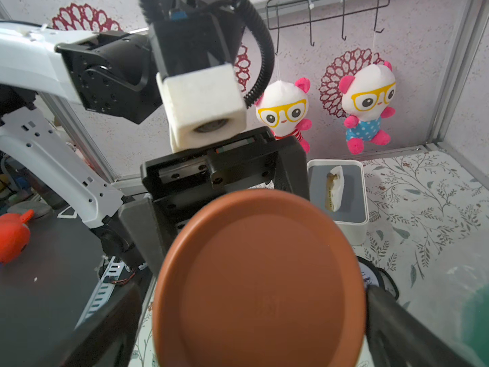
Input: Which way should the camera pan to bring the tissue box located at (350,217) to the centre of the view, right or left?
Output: right
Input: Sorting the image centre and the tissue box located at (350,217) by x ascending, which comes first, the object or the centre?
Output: the centre
